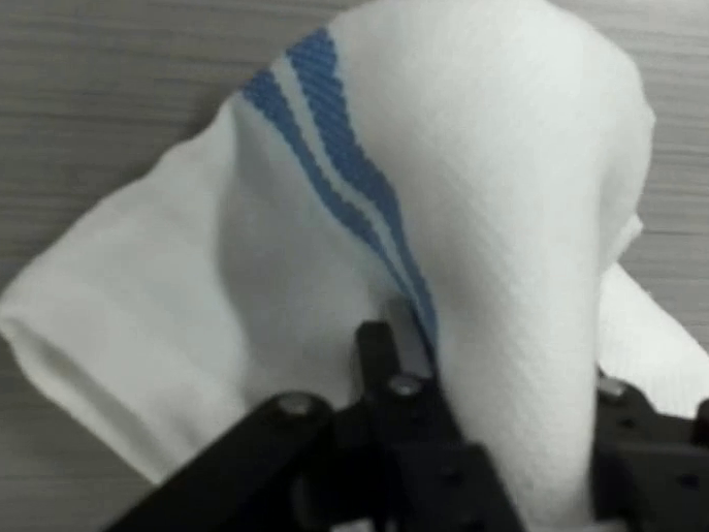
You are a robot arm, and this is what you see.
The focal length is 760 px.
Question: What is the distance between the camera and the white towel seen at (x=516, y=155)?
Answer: 12.5 centimeters

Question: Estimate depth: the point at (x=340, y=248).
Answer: 15.3 centimeters

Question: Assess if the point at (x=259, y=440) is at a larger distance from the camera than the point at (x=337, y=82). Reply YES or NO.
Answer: NO

